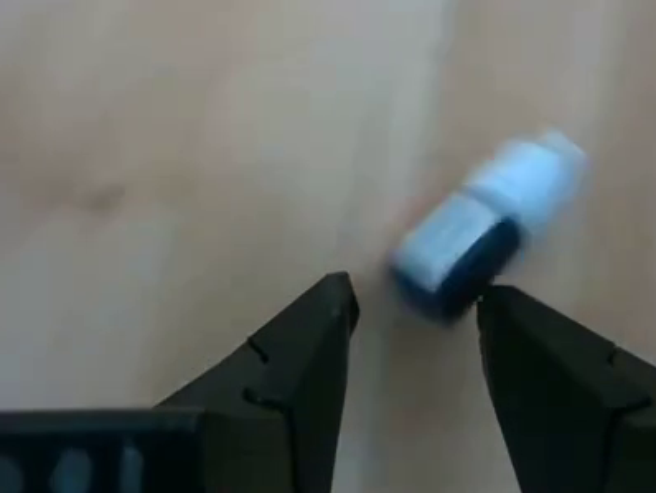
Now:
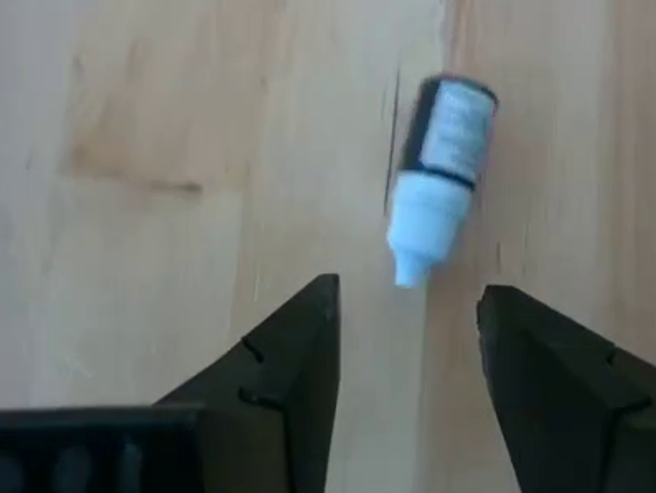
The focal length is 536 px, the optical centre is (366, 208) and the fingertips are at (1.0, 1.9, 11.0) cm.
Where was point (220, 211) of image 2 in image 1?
[143, 217]
